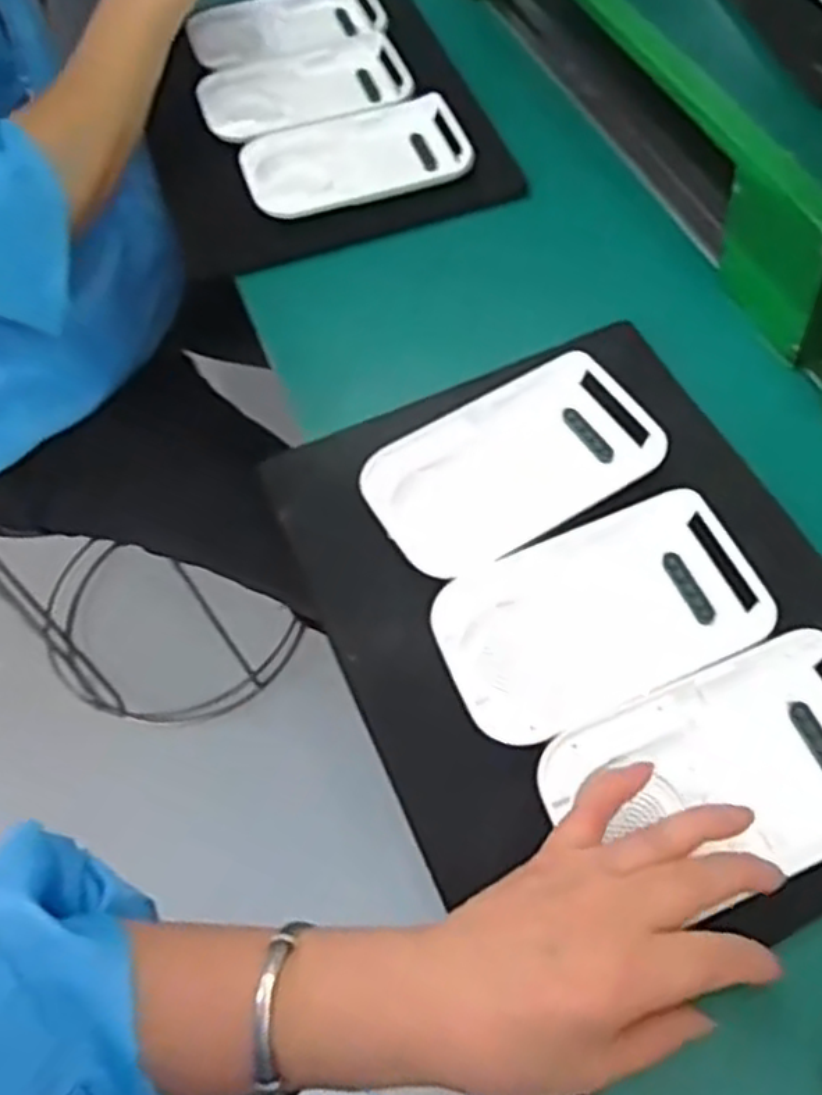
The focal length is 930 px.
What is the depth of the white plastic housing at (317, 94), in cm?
72.8
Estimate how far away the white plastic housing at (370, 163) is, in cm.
67.9
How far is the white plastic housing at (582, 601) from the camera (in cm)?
46.5
